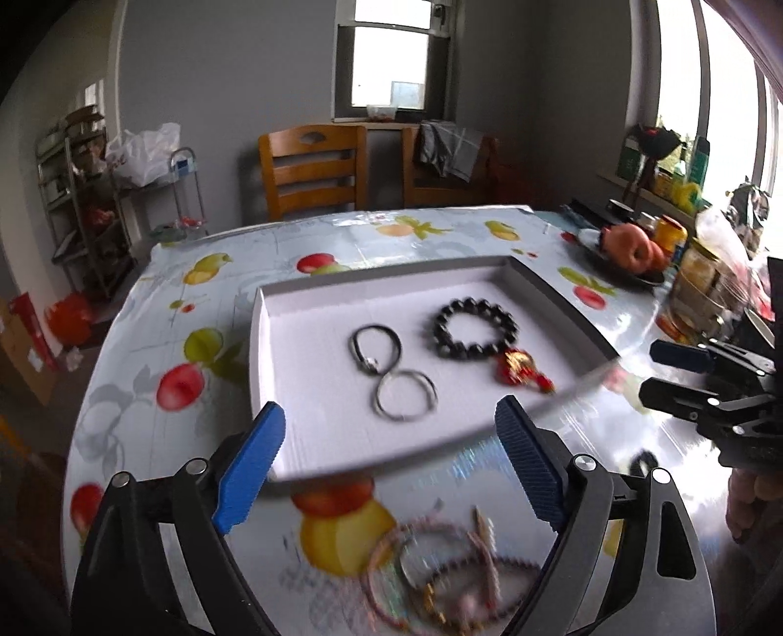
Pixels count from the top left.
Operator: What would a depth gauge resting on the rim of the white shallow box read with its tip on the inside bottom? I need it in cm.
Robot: 3.2
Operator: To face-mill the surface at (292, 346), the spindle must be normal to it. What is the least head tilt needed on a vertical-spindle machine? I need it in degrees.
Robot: 0
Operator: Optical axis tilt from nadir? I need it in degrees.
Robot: 51
